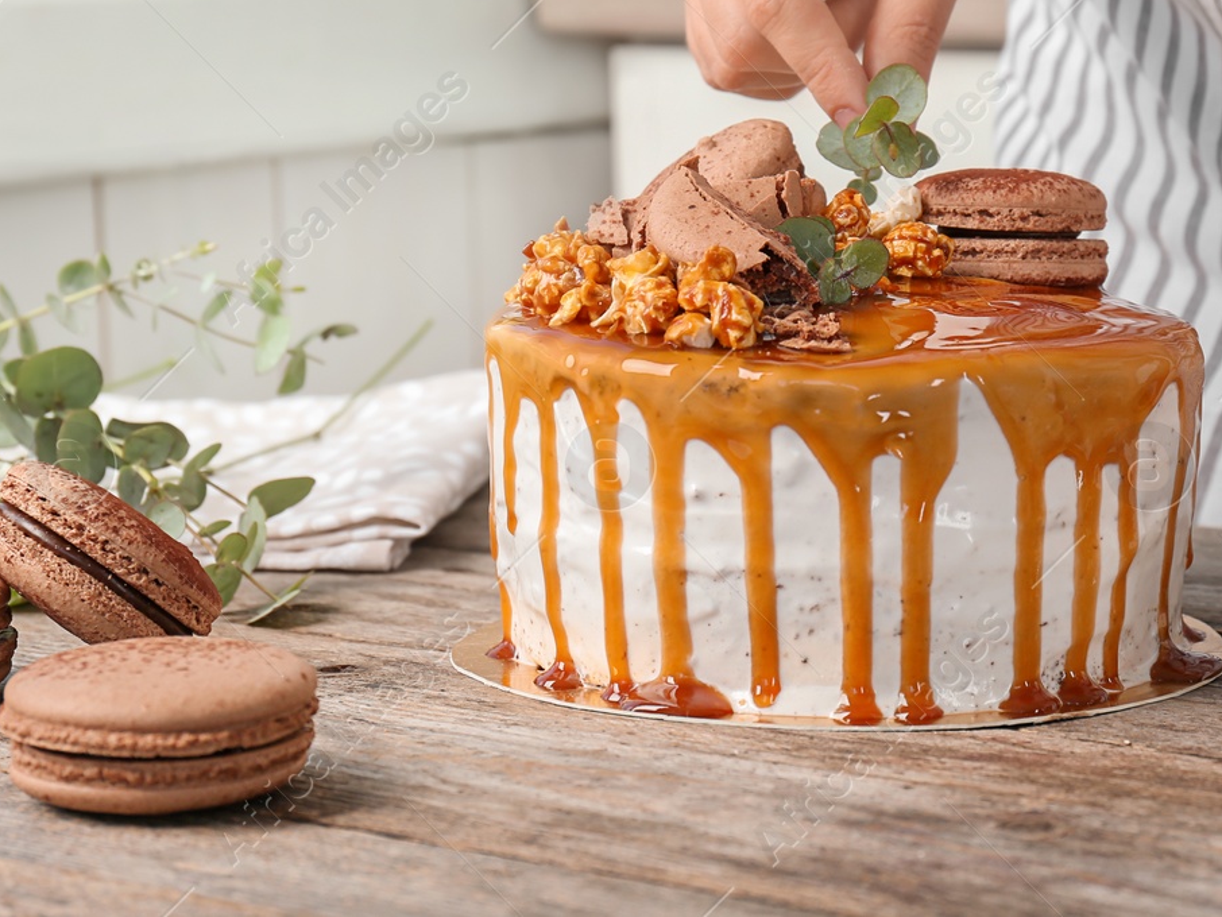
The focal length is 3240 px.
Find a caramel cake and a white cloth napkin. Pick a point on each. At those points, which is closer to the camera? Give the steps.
Caramel cake: pixel (832, 467), depth ≈ 78.8 cm
White cloth napkin: pixel (351, 463), depth ≈ 102.6 cm
Compare the depths: 78.8 < 102.6
Closer to the camera: caramel cake
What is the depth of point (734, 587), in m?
0.80
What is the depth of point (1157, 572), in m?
0.83
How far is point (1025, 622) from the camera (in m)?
0.80
